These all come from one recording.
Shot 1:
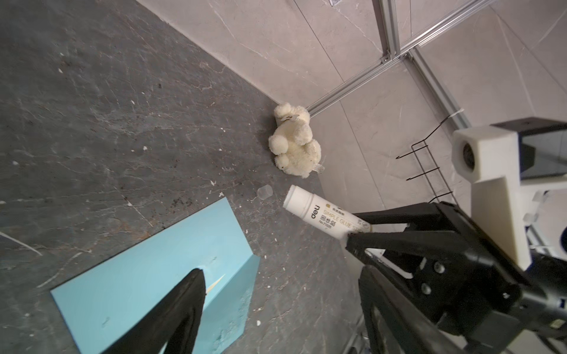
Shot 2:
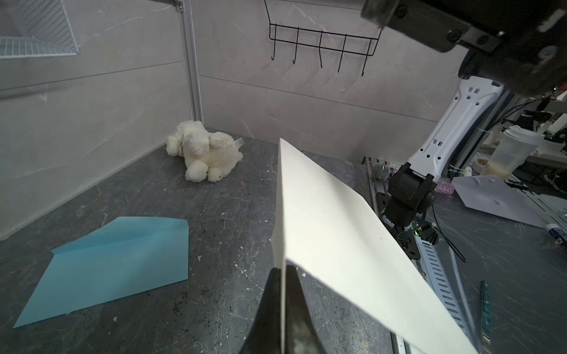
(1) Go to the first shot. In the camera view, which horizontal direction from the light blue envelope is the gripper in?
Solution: right
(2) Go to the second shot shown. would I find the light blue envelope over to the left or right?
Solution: left
